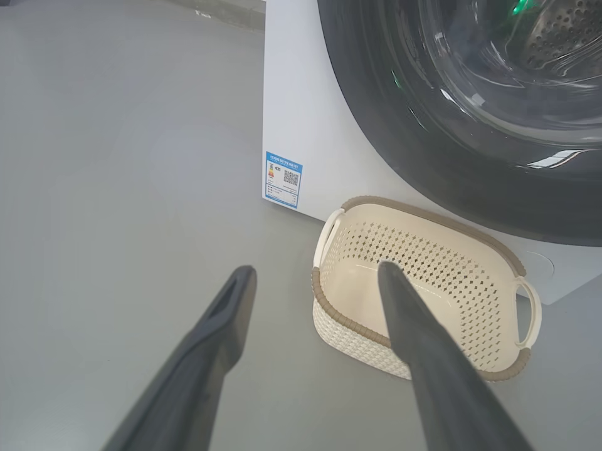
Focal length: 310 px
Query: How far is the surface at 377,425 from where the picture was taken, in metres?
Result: 0.387 metres.
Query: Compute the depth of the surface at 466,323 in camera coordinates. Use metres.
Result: 0.474 metres.
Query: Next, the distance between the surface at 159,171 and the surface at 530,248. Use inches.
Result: 26.3 inches.
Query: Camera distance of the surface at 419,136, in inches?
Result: 14.0 inches.
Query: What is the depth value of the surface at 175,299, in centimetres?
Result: 46.6 centimetres.
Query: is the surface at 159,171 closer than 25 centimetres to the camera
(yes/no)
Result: No.
